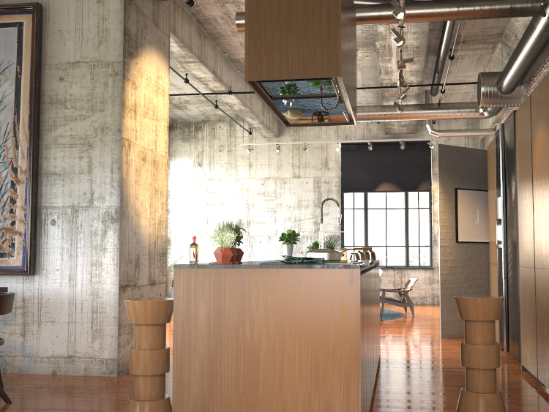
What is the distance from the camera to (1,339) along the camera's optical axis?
5814 mm

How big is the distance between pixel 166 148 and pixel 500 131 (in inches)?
174

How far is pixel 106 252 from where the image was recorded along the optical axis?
7.27m

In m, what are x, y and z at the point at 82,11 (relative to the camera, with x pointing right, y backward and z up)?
(-2.20, -7.55, 2.24)

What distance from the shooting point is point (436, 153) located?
57.8 ft

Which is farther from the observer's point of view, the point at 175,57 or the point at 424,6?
the point at 175,57

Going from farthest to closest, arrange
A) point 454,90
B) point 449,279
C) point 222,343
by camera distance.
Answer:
point 454,90 > point 449,279 > point 222,343

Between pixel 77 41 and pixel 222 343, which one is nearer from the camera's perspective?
pixel 222 343

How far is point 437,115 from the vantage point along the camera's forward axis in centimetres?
1354

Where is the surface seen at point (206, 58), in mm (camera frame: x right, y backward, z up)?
(-1206, -11663, 2628)

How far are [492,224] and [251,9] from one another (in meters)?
6.26

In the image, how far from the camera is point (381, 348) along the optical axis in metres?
9.13

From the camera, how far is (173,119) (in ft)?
62.4

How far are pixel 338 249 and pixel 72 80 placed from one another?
1150cm

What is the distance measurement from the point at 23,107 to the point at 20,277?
1.93 meters

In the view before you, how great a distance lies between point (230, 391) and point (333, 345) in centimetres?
74

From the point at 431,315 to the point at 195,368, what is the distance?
34.9 ft

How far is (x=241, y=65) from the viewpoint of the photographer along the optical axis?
1355 cm

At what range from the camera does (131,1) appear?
767cm

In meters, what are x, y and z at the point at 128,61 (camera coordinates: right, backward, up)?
(-1.68, -7.56, 1.67)

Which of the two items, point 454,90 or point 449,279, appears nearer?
point 449,279

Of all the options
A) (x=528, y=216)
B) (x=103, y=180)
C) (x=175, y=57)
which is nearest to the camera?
(x=528, y=216)

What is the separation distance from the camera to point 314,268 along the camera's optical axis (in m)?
4.19
